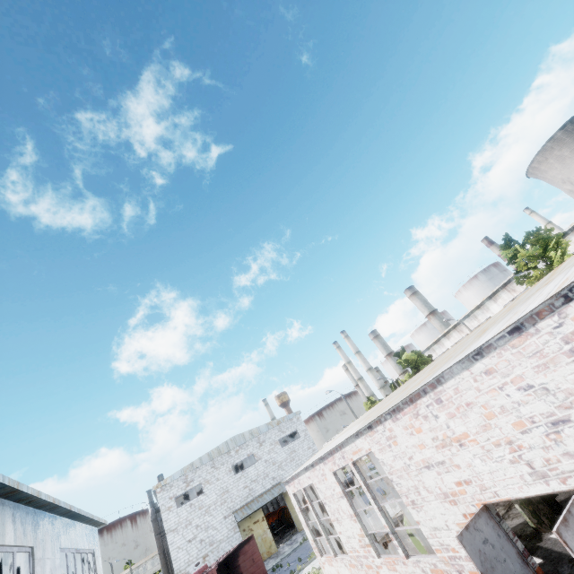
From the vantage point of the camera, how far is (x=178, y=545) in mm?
28016

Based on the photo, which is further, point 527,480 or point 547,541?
point 547,541

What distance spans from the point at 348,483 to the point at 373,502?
3364 centimetres

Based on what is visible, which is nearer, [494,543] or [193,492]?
[494,543]

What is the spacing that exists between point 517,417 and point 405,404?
2813 mm

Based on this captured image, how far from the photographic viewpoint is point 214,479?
32281 millimetres

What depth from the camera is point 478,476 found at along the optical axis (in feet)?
22.2

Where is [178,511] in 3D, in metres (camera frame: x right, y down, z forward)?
(-11.18, 23.24, 29.69)

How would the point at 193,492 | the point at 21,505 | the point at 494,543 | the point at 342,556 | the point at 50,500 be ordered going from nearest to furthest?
1. the point at 494,543
2. the point at 21,505
3. the point at 50,500
4. the point at 342,556
5. the point at 193,492

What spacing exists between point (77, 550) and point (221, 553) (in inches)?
907

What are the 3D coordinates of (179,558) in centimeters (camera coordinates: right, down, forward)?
(-1026, 2598, 2748)

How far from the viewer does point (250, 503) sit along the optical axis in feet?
103

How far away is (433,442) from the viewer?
7652 millimetres

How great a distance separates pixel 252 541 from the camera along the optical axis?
2430 cm

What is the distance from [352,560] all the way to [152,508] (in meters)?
32.4

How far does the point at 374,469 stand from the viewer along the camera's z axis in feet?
143

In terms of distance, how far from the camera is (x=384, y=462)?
373 inches

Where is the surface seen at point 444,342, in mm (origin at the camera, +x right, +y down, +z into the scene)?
(23806, 8342, 43406)

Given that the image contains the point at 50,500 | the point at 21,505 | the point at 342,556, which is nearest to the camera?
the point at 21,505

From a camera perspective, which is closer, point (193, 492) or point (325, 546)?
point (325, 546)

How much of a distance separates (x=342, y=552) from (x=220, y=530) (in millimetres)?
19605

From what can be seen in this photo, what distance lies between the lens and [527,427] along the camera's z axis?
567 cm

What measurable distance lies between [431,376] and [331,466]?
7.49 m
